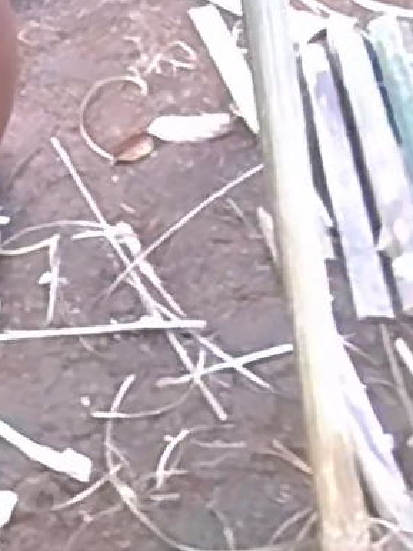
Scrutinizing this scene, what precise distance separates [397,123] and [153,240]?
30.1cm

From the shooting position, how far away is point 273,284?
79.9 centimetres

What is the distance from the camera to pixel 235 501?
0.658 meters

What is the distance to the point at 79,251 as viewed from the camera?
2.624 feet

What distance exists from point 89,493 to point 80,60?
22.05 inches

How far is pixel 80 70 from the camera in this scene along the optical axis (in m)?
1.026

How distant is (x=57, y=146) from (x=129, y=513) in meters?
0.412

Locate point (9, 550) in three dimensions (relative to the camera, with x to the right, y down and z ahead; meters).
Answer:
(-0.132, 0.181, 0.625)

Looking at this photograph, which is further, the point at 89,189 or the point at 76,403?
the point at 89,189

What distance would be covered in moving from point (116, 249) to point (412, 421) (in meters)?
0.281

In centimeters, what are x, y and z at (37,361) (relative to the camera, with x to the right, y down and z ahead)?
(-13.3, 6.8, 72.4)

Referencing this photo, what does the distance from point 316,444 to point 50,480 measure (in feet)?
1.126

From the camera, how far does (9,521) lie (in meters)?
0.634

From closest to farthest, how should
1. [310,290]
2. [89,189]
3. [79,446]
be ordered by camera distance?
[310,290] → [79,446] → [89,189]

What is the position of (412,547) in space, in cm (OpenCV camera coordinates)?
(12.9, 17.1, 63.3)

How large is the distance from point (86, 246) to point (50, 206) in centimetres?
7.4

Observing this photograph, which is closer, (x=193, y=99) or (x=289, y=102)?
(x=289, y=102)

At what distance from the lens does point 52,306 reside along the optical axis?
29.98 inches

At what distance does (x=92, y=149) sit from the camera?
92.7 centimetres

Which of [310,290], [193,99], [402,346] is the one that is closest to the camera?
[310,290]

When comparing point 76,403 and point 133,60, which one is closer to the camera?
point 76,403

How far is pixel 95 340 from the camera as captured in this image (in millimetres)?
737

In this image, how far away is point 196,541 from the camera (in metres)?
0.640
